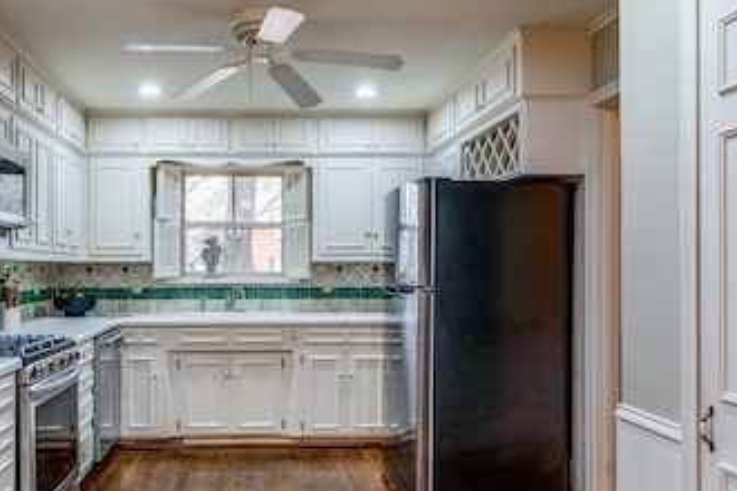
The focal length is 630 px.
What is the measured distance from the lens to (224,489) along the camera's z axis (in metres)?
3.51

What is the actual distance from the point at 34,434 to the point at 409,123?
3601 mm

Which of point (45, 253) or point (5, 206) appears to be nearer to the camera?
point (5, 206)

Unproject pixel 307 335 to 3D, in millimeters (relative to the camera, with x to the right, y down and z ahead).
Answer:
(-461, 651, 4476)

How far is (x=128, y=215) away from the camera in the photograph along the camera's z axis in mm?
4654

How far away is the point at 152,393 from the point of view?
4250 mm

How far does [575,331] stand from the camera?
3.47m

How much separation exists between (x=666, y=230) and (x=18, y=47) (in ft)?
10.5

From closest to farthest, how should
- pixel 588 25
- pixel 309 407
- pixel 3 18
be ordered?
pixel 3 18
pixel 588 25
pixel 309 407

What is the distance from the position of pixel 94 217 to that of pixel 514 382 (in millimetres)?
3220

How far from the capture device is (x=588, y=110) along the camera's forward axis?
3.47 meters

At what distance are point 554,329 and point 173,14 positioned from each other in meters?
2.48

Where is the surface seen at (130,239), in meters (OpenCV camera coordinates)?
(-1.85, -0.04, 4.65)

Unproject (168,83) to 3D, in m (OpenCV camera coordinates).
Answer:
(-1.32, -1.06, 4.02)

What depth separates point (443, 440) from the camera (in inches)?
131

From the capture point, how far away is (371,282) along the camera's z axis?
5.20 meters

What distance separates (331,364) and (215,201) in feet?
5.58

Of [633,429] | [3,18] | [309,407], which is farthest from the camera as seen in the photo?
[309,407]

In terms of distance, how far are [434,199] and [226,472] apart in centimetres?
212

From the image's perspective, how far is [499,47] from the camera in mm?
3685

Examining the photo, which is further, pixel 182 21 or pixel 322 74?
pixel 322 74

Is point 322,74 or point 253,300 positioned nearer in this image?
point 322,74

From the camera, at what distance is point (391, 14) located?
3.15 meters
